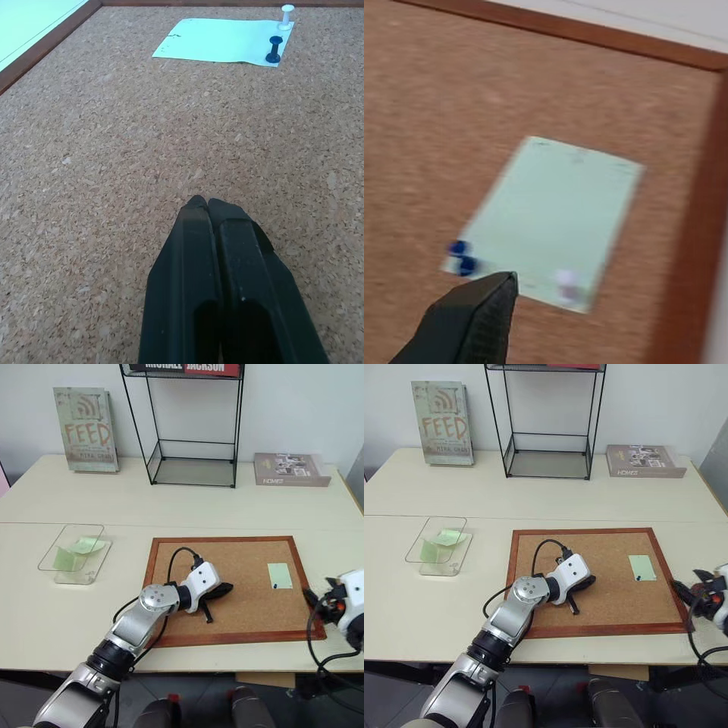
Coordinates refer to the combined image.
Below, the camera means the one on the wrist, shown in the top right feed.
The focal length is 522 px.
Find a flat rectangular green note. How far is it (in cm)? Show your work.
Position in the image: (548, 219)
Edges: (488, 197), (613, 243)
Span in the image = sqrt((613 - 488)^2 + (243 - 197)^2) = 133 px
Physical span ≈ 5.1 cm
Depth = focal length * physical span / span in the image = 522 * 5.1 / 133 = 20.0 cm
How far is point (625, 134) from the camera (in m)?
0.226
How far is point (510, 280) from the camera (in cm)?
10.3
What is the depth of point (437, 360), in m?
0.069
